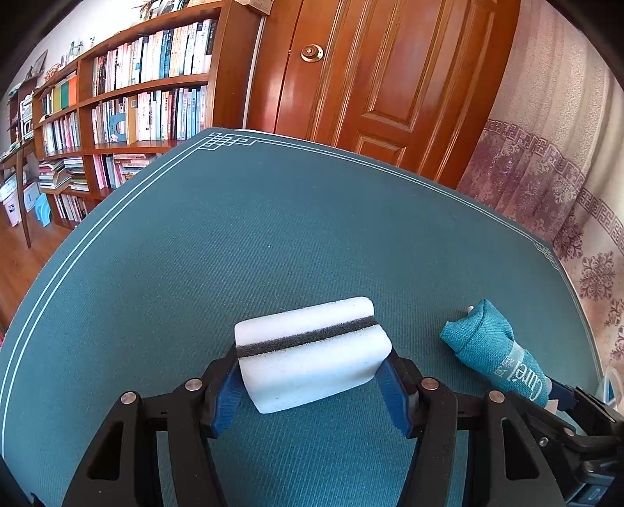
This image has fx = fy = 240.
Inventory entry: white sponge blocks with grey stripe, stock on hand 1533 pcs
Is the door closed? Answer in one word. Yes
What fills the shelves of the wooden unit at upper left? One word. Books
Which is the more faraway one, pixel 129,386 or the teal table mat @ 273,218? The teal table mat @ 273,218
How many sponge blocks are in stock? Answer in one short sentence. There are 1533 pcs in stock.
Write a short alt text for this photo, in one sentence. A robot gripper holds a white block with a dark stripe over a teal surface, with a rolled teal cloth nearby.
